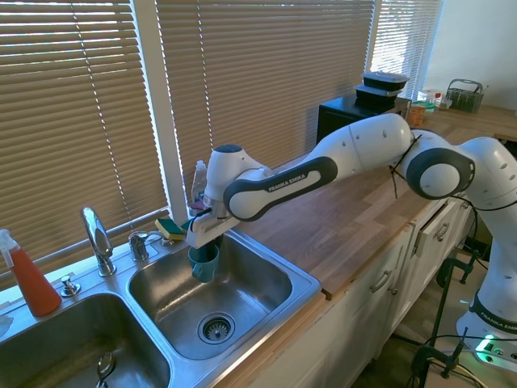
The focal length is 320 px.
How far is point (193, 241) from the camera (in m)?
0.827
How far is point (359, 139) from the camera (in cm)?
67.5
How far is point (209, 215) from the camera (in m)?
0.846
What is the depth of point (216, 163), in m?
0.788
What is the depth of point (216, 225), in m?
0.878
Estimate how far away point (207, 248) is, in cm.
93.4
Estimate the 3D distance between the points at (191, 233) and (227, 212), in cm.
10.5
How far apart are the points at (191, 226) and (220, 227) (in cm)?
10.6
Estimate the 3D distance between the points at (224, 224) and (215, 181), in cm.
15.9
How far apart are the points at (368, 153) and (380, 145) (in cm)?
2.9
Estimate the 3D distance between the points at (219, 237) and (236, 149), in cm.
27.3
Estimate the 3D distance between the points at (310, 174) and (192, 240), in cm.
35.2
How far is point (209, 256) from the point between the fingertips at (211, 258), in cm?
1.8
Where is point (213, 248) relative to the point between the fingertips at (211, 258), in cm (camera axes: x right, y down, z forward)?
1.2, -3.4, -3.3
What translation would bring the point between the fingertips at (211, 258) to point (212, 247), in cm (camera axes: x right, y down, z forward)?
1.0, -3.8, -3.9
